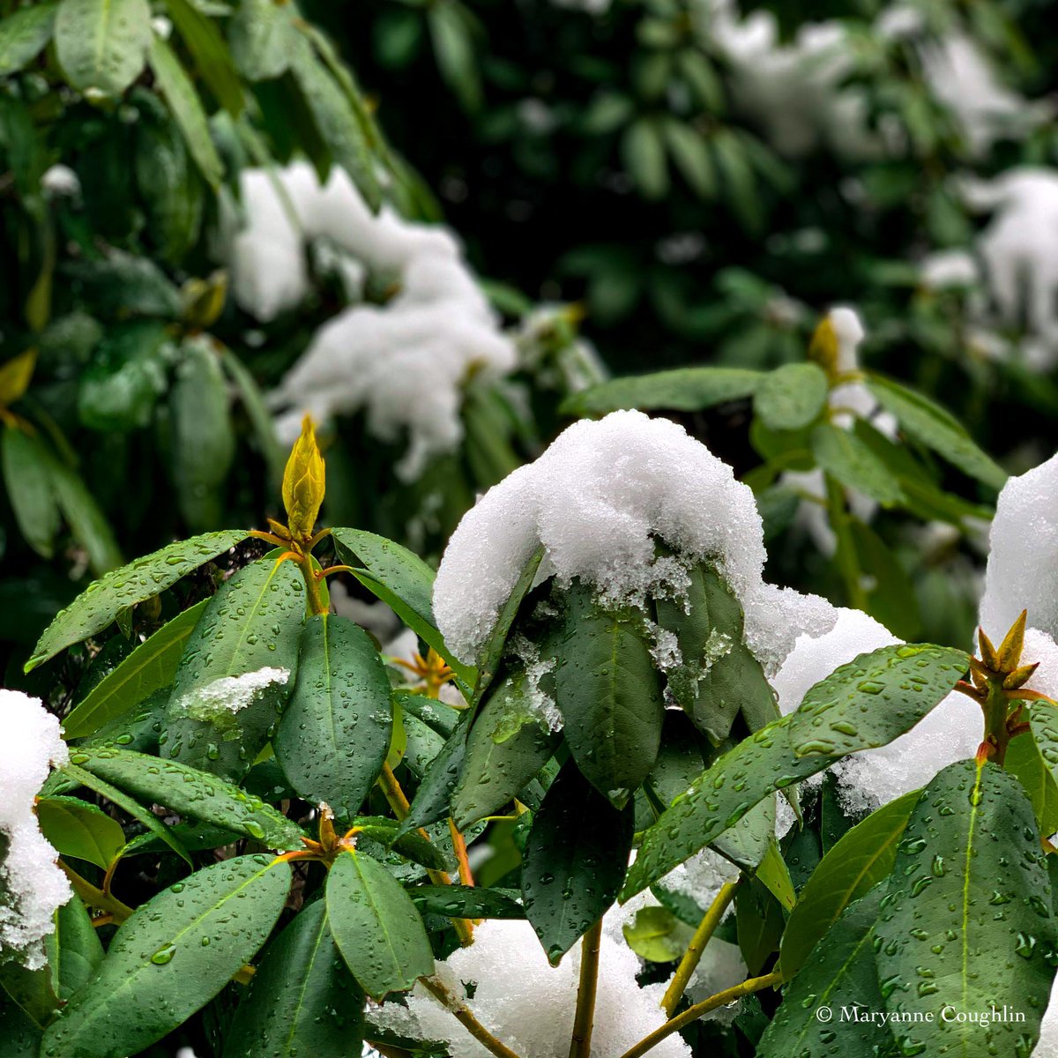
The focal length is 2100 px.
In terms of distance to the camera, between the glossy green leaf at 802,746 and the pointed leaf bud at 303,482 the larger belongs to the pointed leaf bud.
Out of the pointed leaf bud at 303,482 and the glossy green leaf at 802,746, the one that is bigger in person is the glossy green leaf.
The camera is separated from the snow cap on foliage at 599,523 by 71 centimeters.
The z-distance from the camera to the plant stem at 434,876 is 77 centimeters.
